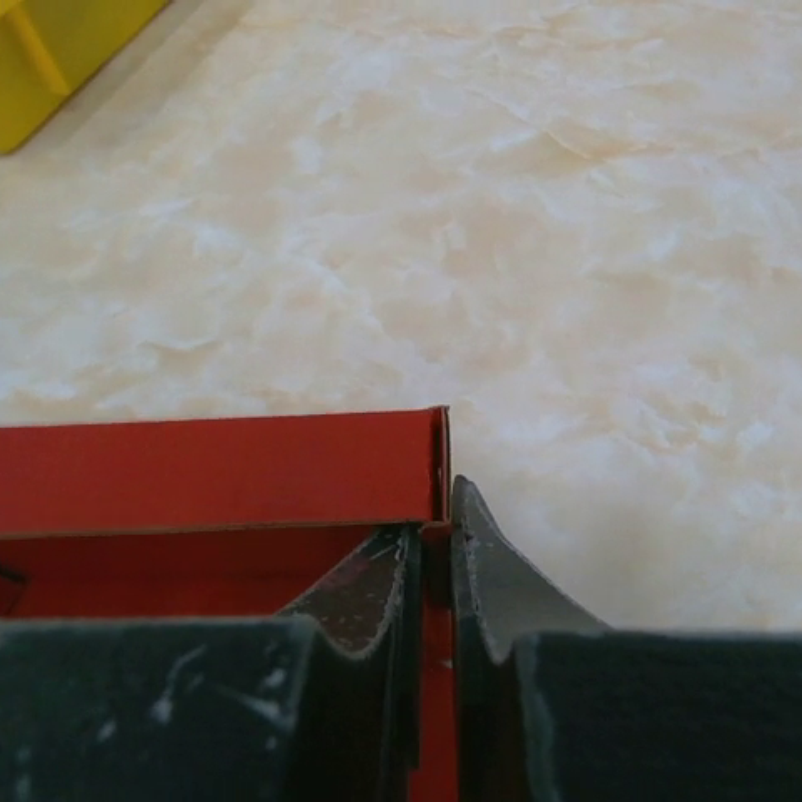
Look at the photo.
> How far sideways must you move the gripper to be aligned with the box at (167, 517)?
left by 4.6 cm
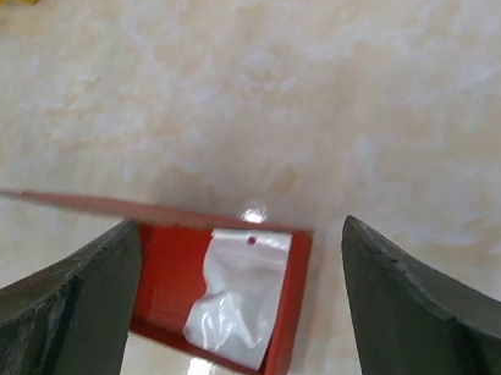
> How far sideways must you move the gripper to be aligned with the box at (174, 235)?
left by 5.1 cm
